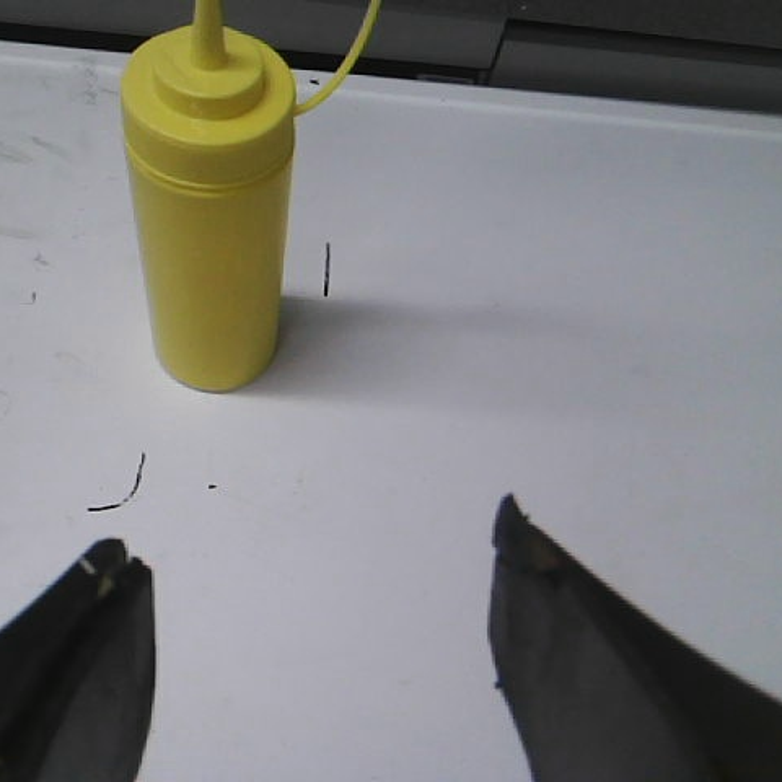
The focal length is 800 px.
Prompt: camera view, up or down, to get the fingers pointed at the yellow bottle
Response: up

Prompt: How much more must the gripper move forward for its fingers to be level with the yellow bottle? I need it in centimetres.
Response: 18.1

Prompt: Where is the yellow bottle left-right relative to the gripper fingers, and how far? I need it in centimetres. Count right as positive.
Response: -3.4

